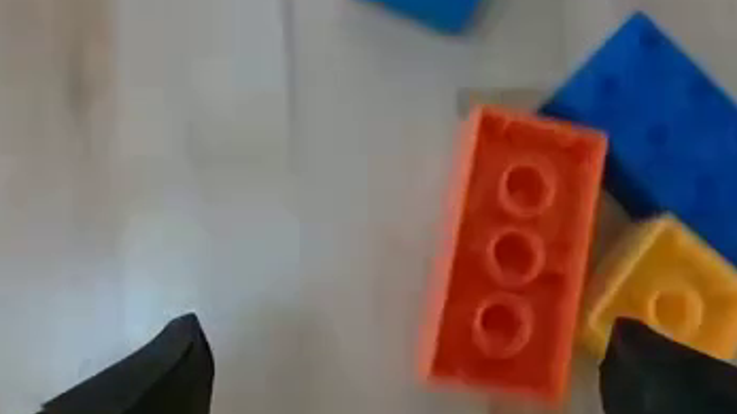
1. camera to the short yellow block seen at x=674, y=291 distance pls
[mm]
160 millimetres
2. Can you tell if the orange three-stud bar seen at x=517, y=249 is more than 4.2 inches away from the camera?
yep
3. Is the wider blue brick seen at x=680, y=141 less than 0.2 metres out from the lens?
yep
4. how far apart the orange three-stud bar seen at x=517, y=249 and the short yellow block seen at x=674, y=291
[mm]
38 millimetres
